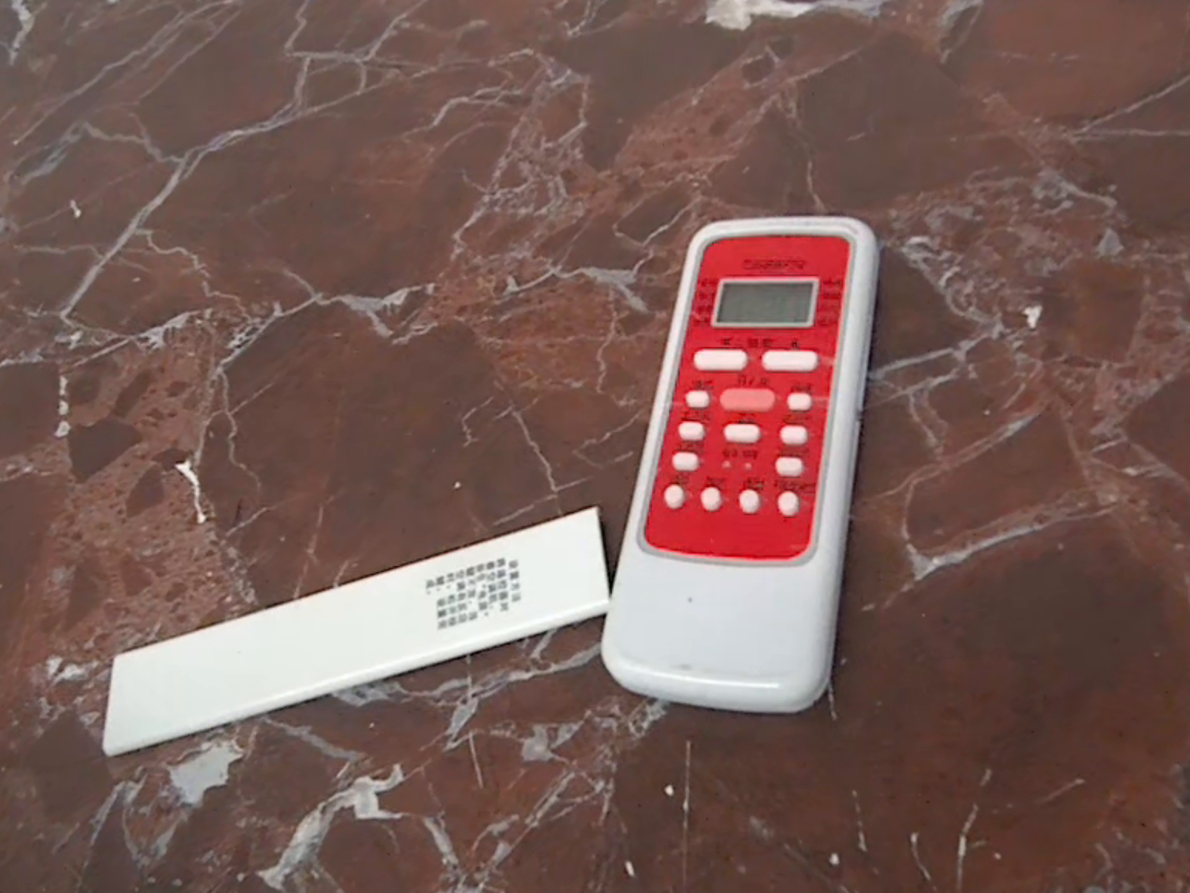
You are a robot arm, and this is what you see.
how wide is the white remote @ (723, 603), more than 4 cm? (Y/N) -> Y.
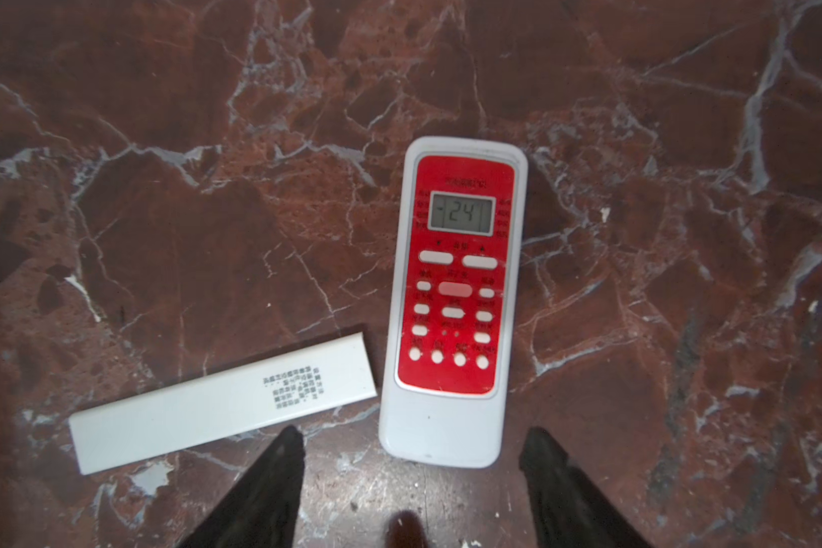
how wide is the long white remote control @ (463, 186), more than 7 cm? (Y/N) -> N.
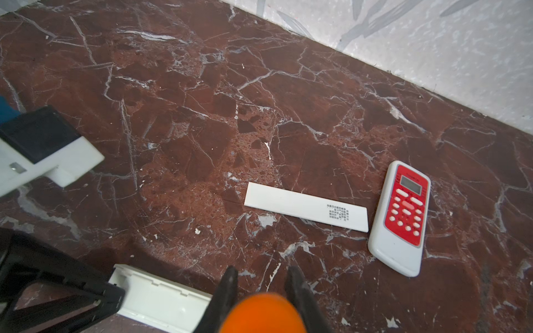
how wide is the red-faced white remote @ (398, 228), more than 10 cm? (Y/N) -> N.
